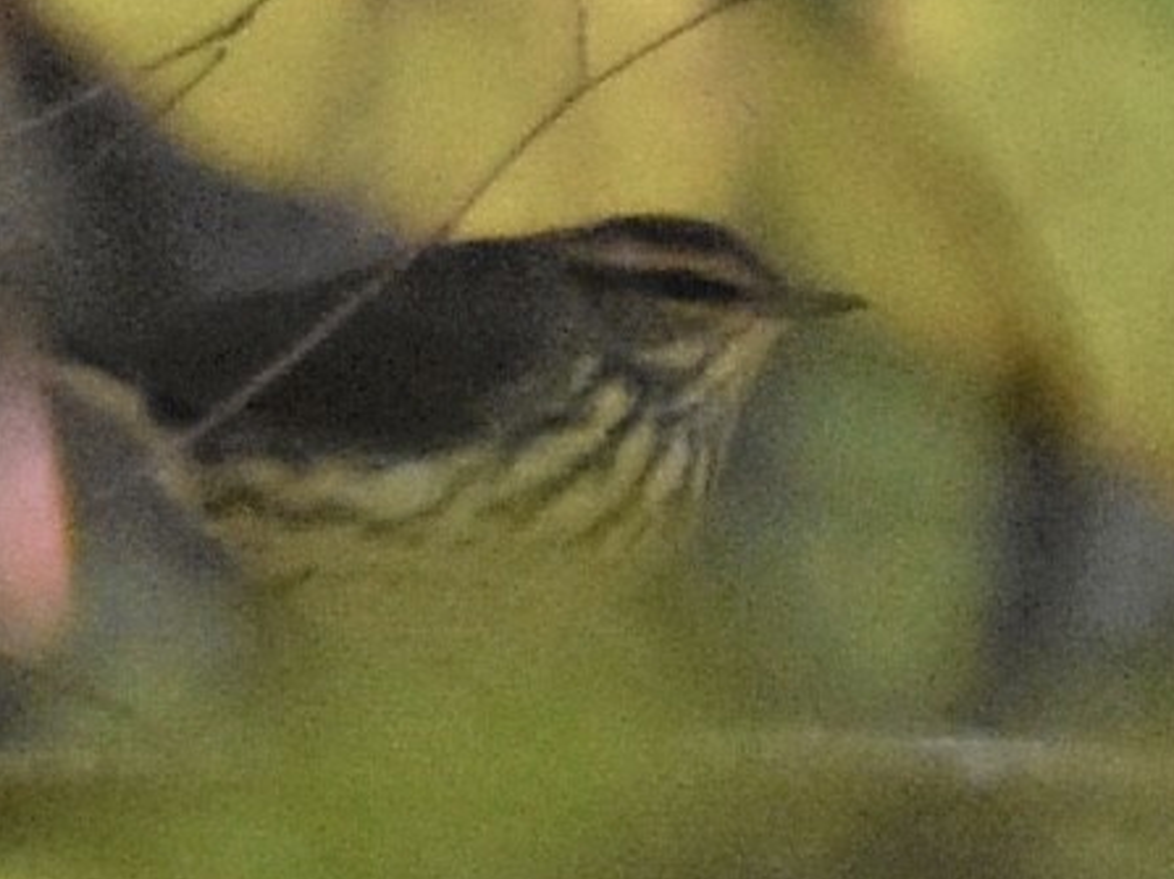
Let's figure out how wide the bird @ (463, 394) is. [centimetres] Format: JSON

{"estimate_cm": 4.3}

